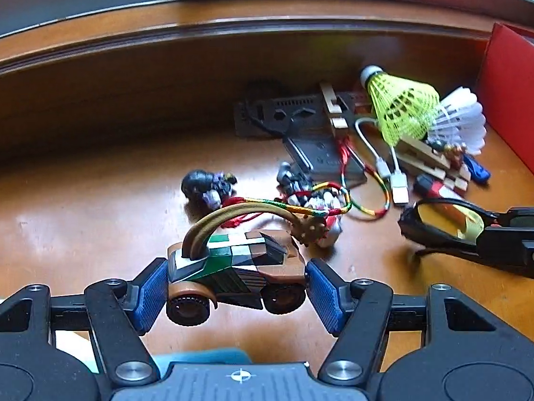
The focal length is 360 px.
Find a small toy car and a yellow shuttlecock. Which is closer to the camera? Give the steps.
Small toy car: at (250, 270), depth ≈ 13.3 cm
Yellow shuttlecock: at (405, 106), depth ≈ 28.5 cm
Comparison: 13.3 < 28.5
Answer: small toy car
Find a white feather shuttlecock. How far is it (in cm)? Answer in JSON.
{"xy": [459, 123], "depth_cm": 28.4}
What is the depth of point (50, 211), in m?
0.254
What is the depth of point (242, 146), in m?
0.312
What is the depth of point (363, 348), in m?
0.064
